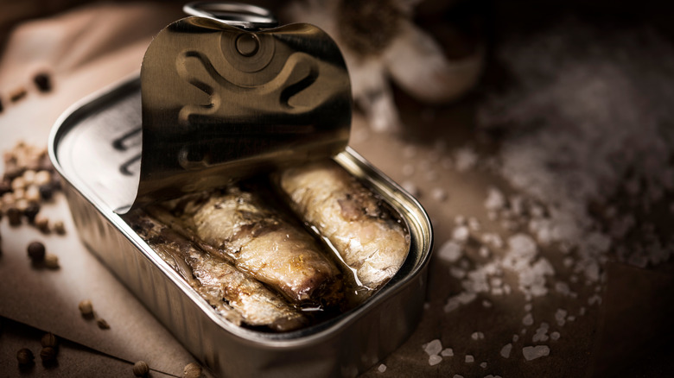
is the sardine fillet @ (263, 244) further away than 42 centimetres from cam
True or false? False
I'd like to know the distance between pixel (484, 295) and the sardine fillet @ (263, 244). Somewhere around 6.0 centimetres.
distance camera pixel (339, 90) Roughly 21.0 centimetres.
